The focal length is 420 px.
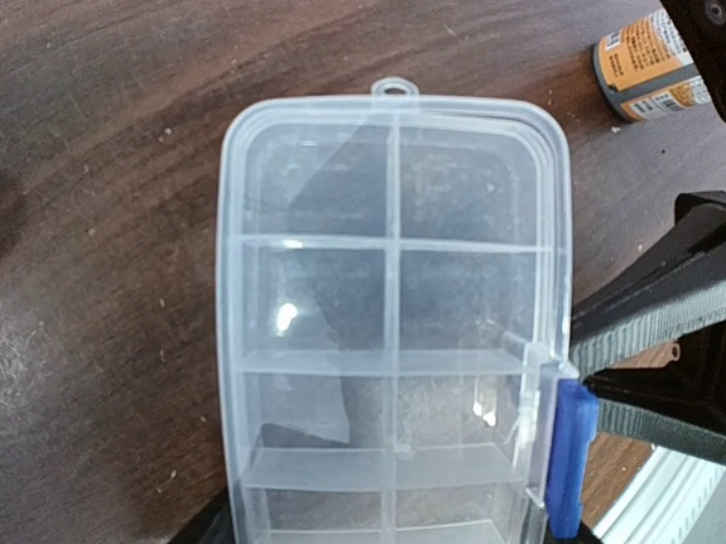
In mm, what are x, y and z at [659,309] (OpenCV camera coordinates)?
(65, 8, 77)

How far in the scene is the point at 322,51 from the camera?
0.129 metres

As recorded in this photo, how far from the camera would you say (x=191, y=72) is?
11.2cm

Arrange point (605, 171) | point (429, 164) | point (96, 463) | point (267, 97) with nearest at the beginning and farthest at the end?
point (429, 164) → point (96, 463) → point (267, 97) → point (605, 171)

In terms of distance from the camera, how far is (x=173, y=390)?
107 mm

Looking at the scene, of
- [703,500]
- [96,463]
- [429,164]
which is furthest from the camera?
[703,500]

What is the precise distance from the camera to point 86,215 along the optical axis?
0.327ft

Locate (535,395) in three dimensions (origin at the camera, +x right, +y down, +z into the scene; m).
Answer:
(0.032, 0.023, 0.072)

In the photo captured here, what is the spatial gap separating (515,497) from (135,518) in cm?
10.5

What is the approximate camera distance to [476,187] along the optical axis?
7.5cm

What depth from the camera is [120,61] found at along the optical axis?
4.07 inches

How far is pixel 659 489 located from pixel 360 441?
25.3 cm

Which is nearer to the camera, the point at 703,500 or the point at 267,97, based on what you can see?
the point at 267,97

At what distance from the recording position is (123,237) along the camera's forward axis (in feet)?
0.340

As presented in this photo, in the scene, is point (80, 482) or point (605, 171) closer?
point (80, 482)

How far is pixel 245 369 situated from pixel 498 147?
62 millimetres

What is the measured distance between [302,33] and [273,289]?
95 mm

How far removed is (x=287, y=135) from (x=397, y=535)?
7.9 cm

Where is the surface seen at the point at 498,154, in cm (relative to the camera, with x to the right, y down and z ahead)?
(2.5, -2.2, 7.5)

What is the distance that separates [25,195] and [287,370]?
0.092 meters

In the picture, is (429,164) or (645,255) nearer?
(429,164)

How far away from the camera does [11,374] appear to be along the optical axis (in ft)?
0.290

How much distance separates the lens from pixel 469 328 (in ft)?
0.254
